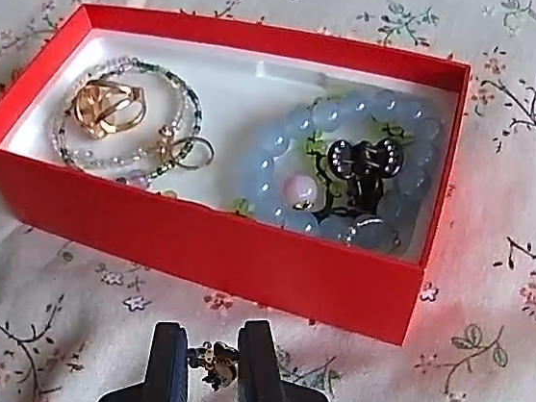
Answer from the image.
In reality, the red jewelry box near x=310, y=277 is 11.0 cm wide.
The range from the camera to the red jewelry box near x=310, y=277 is 19.1 cm.
